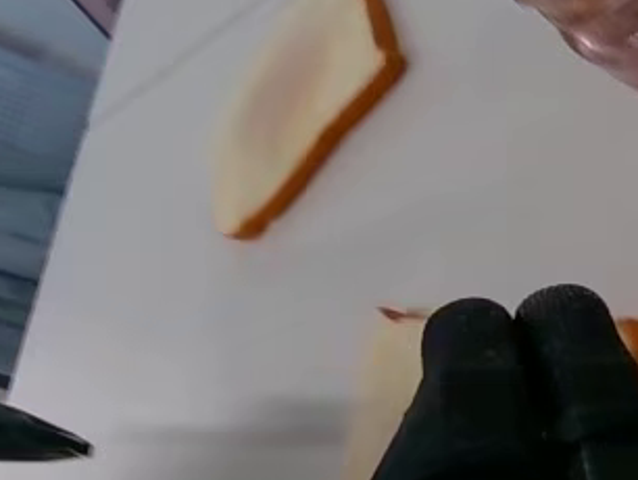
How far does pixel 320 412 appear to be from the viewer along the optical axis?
28.8 centimetres

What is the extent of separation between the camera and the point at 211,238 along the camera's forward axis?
41.7 centimetres

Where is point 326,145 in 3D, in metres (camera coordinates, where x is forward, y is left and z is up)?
(0.333, -0.004, 0.038)

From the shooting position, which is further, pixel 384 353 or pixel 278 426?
pixel 278 426

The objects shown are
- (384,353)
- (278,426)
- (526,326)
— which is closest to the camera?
(526,326)

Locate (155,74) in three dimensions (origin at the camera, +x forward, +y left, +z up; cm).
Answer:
(59.1, 11.0, 11.4)

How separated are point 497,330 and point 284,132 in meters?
0.28

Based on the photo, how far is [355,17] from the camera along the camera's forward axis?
0.33 meters

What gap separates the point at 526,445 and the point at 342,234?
0.25 metres

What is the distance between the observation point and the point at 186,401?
0.39 meters

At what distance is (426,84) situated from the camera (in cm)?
29.3

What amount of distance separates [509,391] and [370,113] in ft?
0.84

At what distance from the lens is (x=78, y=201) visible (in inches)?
26.46

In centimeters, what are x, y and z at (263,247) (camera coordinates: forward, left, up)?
(36.6, 2.3, -0.3)

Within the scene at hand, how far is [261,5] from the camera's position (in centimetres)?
45.5

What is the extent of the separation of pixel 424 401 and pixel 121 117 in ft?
1.92

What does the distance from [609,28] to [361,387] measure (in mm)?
155

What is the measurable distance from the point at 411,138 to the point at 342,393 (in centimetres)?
9.2

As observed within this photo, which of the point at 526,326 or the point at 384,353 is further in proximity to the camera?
the point at 384,353

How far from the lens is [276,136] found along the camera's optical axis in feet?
1.18

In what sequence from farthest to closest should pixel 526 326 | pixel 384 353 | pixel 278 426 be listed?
pixel 278 426 → pixel 384 353 → pixel 526 326

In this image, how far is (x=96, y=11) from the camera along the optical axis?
1164 millimetres
